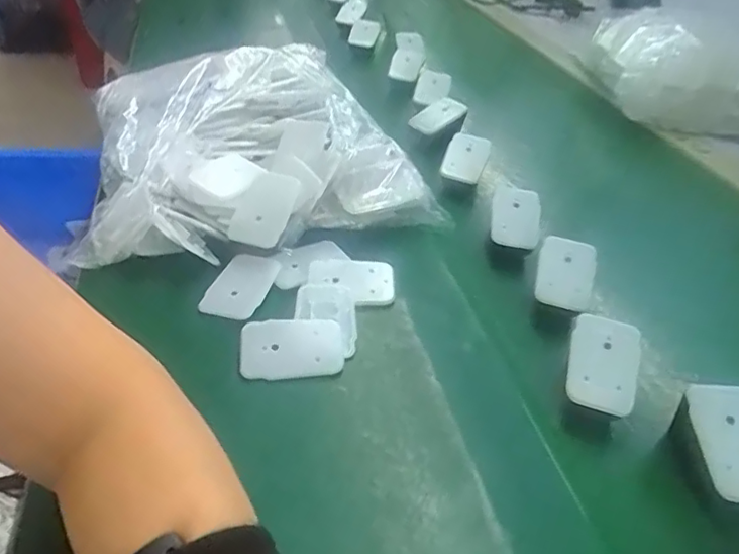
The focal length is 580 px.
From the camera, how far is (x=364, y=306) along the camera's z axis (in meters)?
0.438

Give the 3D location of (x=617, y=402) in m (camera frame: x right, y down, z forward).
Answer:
(0.156, 0.079, 0.367)

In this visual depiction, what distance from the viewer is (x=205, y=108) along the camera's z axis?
0.527 m

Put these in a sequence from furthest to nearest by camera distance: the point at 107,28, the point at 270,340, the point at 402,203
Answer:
1. the point at 107,28
2. the point at 402,203
3. the point at 270,340

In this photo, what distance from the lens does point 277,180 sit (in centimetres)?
48.2

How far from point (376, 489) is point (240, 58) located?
0.470 m

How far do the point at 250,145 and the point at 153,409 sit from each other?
0.318 meters

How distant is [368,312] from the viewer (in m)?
0.438

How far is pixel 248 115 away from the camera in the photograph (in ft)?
1.835

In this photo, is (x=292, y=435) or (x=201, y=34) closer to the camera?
(x=292, y=435)

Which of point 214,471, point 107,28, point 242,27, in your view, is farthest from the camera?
point 107,28

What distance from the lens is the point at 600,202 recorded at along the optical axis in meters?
0.791

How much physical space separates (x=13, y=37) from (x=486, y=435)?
2.180m

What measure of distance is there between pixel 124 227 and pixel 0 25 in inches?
78.73

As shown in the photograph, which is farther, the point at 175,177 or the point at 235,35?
the point at 235,35

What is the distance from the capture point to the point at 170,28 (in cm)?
121.6

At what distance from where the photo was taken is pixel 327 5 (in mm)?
1005

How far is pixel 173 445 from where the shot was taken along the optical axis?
0.259 m

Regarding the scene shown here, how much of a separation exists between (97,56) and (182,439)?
194.1 centimetres

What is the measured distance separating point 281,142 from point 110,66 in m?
1.179

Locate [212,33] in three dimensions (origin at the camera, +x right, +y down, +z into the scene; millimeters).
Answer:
(-313, -484, 1163)

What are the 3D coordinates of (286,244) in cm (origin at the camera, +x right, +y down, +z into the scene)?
(-6.7, -2.6, 46.7)

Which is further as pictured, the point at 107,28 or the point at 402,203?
the point at 107,28
